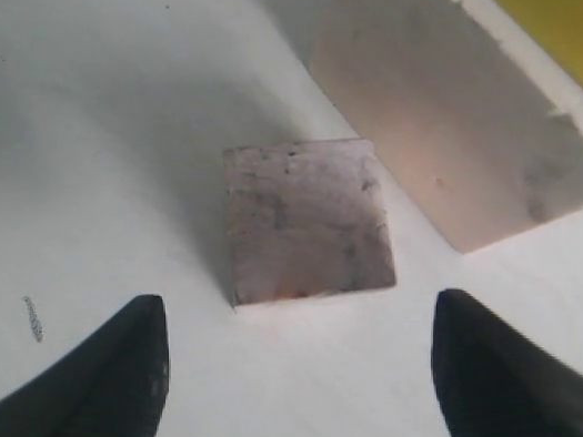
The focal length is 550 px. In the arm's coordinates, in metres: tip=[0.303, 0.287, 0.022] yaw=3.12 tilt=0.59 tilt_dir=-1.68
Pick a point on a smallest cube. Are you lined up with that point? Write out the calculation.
Smallest cube: at (309, 234)
Where the gripper would land: (285, 326)
Gap right in the picture ≈ 0.003 m
Gap up in the picture ≈ 0.022 m
Picture right, in the arm's axes = (cos(yaw), sin(yaw)) = (cos(3.12), sin(3.12)) = (-1.000, 0.022)
Picture up, in the arm's axes = (-sin(yaw), cos(yaw)) = (-0.022, -1.000)
Move = gap right × picture right + gap up × picture up = 0.003 × (-1.000, 0.022) + 0.022 × (-0.022, -1.000) = (-0.003, -0.022) m
New position = tip + move = (0.303, 0.287) + (-0.003, -0.022) = (0.300, 0.265) m
Length of the move = √((-0.003)² + (-0.022)²) = 0.022 m
Lined up (within 0.02 m)? 0.022 ≥ 0.02, so no
